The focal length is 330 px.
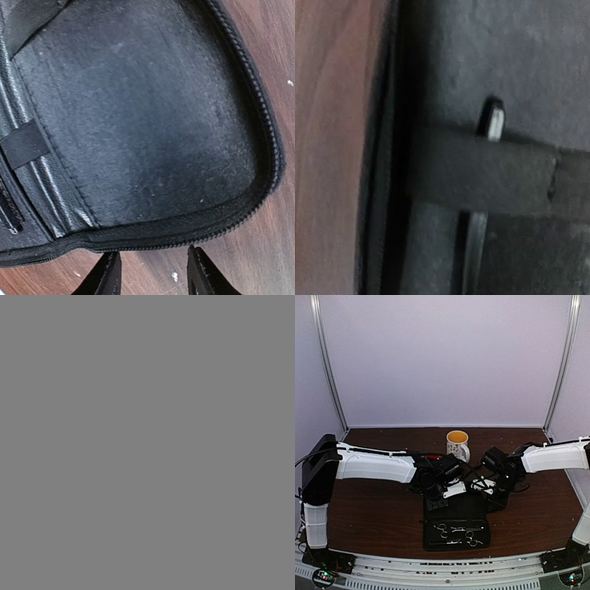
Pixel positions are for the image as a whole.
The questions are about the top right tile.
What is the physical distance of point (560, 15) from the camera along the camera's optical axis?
0.087 meters

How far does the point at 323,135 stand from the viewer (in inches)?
5.08

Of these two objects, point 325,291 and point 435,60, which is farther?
point 325,291

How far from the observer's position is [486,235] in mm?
103

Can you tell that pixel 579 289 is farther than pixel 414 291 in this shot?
No

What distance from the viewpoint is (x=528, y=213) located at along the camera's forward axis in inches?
3.68

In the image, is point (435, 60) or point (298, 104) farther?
point (298, 104)

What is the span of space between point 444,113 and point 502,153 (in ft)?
0.076

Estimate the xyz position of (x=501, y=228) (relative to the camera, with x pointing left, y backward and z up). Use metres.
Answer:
(-0.018, -0.101, -0.025)

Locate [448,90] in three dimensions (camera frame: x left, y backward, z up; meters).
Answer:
(-0.002, -0.103, 0.018)

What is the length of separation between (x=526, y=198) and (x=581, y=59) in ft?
0.141

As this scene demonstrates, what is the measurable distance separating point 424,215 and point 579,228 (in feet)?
0.166

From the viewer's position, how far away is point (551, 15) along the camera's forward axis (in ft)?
0.291

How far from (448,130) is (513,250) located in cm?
4.3

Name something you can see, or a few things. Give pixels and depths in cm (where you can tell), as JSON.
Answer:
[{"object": "thin black stick", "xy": [480, 214]}, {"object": "elastic strap", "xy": [534, 179], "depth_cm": 9.2}]

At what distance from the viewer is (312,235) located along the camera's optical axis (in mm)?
141

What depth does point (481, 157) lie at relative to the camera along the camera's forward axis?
93mm

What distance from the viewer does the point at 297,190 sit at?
0.456 ft
